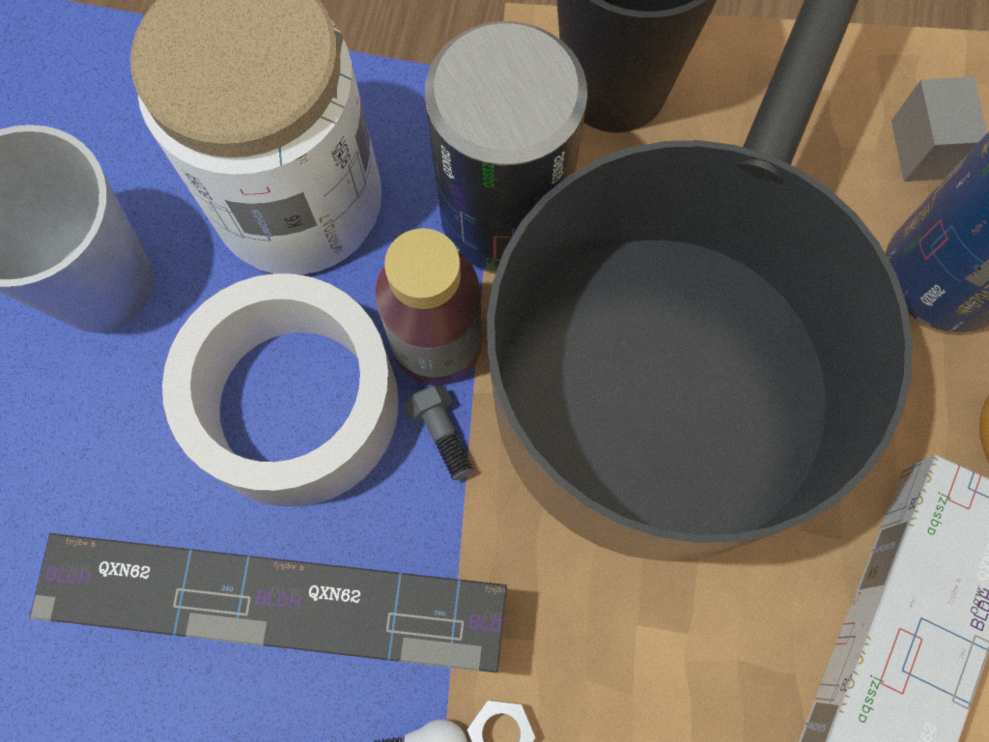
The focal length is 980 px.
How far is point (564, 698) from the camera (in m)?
0.44
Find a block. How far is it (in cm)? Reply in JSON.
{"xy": [938, 127], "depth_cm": 48.1}
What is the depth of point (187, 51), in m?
0.39
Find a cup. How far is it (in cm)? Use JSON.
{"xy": [57, 224], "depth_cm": 48.4}
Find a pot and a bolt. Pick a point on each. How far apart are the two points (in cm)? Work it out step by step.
Pot: pixel (700, 333), depth ≈ 48.8 cm
Bolt: pixel (440, 427), depth ≈ 46.3 cm
Difference in the image plane ≈ 13.6 cm
Depth difference = 48.8 - 46.3 = 2.5 cm
Distance = √(difference in the image plane² + depth difference²) = √(13.6² + 2.5²) = 13.8 cm
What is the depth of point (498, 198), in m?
0.42
